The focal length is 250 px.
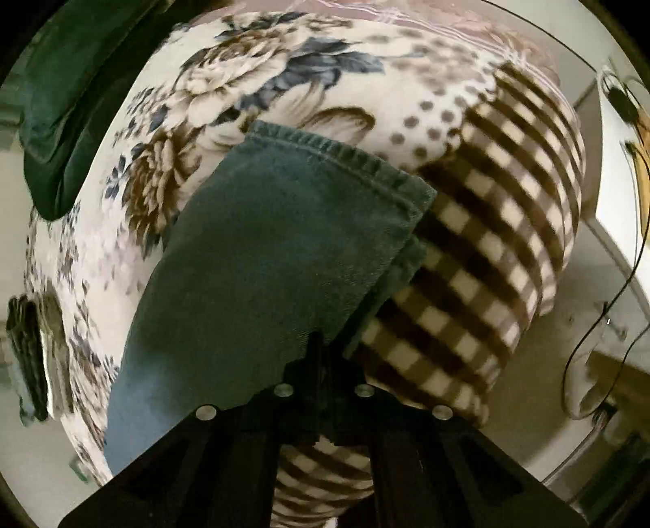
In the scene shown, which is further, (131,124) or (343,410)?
(131,124)

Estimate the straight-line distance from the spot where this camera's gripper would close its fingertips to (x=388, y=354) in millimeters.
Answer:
47

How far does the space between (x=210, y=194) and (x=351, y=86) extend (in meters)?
0.148

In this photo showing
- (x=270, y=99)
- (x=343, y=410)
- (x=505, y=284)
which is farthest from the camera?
(x=270, y=99)

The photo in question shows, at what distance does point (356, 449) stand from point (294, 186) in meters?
0.185

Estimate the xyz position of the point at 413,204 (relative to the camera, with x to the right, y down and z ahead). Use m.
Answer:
(0.053, -0.039, 0.132)

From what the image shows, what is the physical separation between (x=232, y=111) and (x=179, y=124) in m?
0.087

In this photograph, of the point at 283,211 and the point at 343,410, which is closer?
the point at 343,410

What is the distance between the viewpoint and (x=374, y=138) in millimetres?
160

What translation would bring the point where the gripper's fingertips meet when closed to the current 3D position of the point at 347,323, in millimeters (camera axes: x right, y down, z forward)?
(14, -8, 9)

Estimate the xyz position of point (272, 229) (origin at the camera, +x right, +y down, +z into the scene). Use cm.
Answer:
(-3.0, -2.7, 15.2)

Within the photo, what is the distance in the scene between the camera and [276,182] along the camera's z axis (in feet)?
0.524

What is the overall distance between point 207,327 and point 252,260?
0.179 ft

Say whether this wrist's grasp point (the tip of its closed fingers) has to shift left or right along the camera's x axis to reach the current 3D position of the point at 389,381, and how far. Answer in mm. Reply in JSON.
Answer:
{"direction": "right", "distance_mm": 43}

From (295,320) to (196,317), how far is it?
0.240 feet

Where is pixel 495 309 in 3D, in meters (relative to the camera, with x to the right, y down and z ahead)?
(0.113, 0.024, 0.131)

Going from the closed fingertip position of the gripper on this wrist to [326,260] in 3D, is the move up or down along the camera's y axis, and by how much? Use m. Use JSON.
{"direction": "up", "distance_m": 0.043}

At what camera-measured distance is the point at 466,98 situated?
13.8 centimetres

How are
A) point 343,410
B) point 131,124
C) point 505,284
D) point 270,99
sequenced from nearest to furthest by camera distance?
1. point 343,410
2. point 505,284
3. point 270,99
4. point 131,124

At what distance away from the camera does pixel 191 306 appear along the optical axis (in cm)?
15.7

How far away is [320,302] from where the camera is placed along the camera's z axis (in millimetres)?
138

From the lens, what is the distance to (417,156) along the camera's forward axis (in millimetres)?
151

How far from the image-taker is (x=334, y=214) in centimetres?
14.5

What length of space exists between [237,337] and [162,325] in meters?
0.075

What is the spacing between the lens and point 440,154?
0.145 m

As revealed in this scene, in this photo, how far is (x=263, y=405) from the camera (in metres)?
0.073

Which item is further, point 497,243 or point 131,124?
point 131,124
